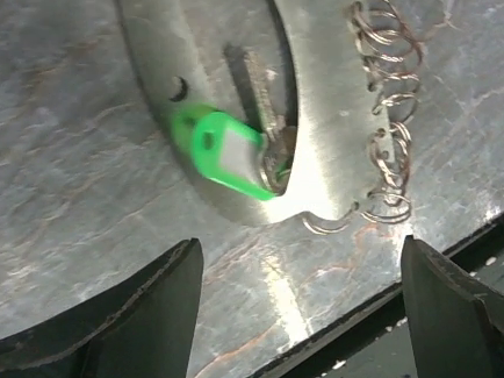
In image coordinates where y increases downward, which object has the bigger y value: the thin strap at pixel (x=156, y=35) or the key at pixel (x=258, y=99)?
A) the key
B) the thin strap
A
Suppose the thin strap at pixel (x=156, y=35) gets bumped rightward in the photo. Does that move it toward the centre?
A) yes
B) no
A
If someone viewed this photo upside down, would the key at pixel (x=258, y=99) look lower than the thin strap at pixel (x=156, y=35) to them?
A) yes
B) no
B
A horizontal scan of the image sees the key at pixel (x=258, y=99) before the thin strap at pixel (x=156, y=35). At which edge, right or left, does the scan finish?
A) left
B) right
A
